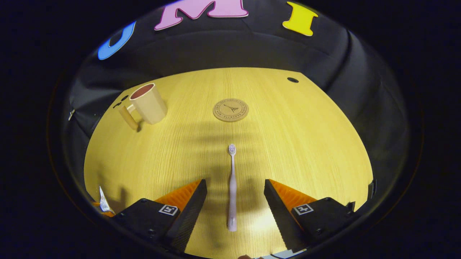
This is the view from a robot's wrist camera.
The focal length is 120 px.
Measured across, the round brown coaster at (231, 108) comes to 9.2 centimetres.
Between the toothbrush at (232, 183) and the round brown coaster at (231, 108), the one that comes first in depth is the toothbrush.
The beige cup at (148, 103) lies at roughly 22.5 centimetres from the camera.
